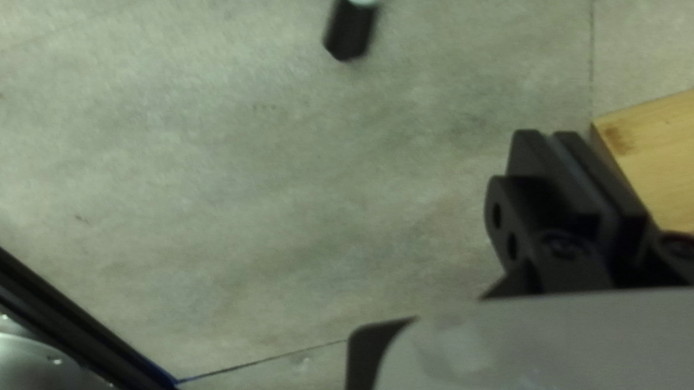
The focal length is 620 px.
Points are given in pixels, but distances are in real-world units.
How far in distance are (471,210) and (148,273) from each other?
0.188 m

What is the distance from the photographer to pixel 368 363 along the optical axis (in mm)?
100

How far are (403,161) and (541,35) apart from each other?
3.44 inches

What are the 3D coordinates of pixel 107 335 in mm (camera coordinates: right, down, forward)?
(-158, 93, 403)

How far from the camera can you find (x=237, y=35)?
9.20 inches

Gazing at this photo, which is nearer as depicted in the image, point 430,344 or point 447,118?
point 430,344

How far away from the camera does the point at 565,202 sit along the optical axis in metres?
0.129

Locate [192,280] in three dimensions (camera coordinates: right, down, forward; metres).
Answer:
(-0.093, 0.052, 0.368)

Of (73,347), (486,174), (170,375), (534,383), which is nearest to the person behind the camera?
(534,383)

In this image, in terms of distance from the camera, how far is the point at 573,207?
0.126 metres

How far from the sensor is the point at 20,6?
0.209m

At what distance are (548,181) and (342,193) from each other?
0.622 feet

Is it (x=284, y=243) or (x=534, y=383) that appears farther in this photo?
(x=284, y=243)

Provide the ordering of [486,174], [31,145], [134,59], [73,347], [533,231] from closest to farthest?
[533,231] → [134,59] → [31,145] → [486,174] → [73,347]

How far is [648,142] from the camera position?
0.284 meters

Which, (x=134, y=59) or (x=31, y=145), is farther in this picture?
(x=31, y=145)

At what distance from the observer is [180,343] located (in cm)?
42.6

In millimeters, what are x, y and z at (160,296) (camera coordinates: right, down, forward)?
(-115, 63, 377)

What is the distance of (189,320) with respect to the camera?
40.3cm

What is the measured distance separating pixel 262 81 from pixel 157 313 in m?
0.204

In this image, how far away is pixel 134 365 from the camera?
1.391 ft

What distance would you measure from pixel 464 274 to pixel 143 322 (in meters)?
0.209

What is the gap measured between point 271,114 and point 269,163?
3.3 centimetres
